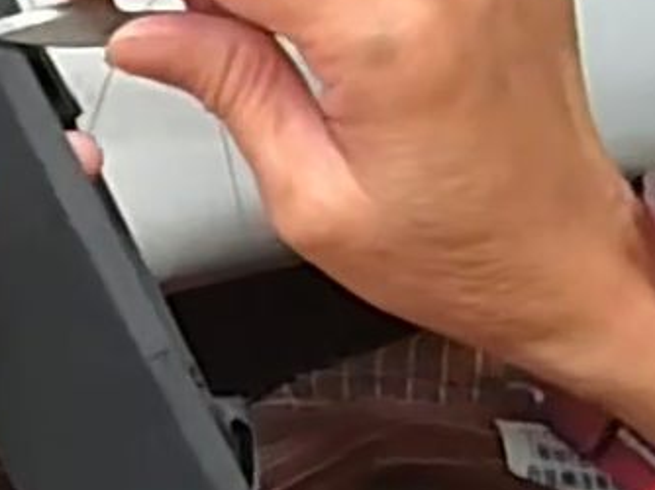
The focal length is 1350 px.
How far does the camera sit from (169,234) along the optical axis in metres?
0.399

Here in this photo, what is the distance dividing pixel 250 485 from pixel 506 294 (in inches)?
2.70

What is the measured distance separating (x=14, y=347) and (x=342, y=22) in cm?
10.0

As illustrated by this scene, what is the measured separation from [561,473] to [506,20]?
188 millimetres

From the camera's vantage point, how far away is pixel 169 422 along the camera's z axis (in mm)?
287

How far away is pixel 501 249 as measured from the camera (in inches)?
10.58

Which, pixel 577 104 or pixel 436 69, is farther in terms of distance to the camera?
pixel 577 104

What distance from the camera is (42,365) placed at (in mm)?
286

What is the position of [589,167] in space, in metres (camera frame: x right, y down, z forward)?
(0.054, -0.016, 0.286)

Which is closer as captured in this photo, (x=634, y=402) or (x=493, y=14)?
(x=493, y=14)

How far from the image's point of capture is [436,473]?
394 millimetres

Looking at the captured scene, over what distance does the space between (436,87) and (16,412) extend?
113mm

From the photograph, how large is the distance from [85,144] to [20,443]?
66mm

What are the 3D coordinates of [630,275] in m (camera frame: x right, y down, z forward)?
(0.062, 0.006, 0.287)

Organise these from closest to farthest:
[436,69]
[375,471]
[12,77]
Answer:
[436,69] → [12,77] → [375,471]

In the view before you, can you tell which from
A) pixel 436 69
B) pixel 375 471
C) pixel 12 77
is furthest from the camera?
pixel 375 471

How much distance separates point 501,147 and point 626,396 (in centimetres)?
6.5

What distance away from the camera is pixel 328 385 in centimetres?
48.4

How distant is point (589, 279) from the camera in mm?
281

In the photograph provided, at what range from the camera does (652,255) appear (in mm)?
293

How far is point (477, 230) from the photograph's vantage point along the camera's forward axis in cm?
26.5

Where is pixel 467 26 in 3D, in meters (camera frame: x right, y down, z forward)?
(0.026, -0.041, 0.256)

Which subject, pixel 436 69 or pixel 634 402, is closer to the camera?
pixel 436 69
